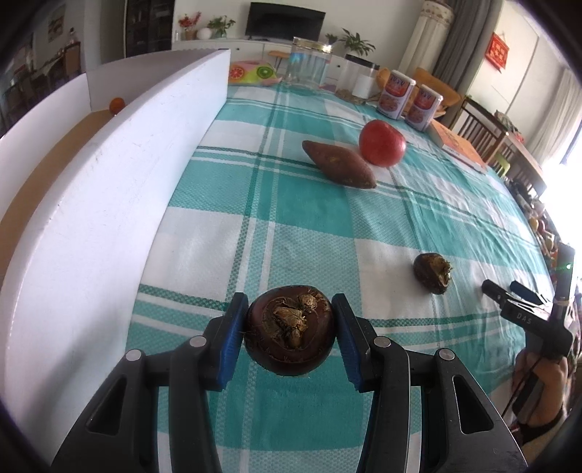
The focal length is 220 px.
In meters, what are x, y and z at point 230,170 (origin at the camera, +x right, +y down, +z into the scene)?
(-0.059, -0.072, 0.219)

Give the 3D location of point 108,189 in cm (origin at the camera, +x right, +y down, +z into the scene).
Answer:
(-9.2, -2.7, 8.6)

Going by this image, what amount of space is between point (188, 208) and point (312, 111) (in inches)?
11.57

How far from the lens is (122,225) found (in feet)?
0.352

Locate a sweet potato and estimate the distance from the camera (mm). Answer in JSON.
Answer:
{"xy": [338, 163], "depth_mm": 225}

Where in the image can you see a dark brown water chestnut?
(289, 337)

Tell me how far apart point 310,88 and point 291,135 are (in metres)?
0.238

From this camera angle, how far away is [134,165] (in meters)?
0.108

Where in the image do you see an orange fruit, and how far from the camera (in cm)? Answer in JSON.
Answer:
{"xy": [116, 105], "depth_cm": 24.0}

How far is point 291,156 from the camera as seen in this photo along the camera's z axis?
25.4 cm

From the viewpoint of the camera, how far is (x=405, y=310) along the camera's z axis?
164 millimetres

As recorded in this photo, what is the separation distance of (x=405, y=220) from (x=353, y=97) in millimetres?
368

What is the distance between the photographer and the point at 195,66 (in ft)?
0.508

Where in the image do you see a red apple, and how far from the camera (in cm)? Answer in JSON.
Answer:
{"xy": [382, 143], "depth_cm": 25.1}

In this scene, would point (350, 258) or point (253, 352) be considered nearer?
point (253, 352)

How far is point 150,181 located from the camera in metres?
0.136

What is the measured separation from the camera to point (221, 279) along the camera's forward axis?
6.05 inches

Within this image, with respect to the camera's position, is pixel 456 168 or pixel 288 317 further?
pixel 456 168

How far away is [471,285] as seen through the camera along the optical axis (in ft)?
0.649

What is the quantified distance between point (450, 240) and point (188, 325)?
29.7 centimetres

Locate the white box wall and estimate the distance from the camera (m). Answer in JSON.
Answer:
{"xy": [109, 203], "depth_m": 0.089}

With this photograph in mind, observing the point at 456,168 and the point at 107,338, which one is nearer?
the point at 107,338
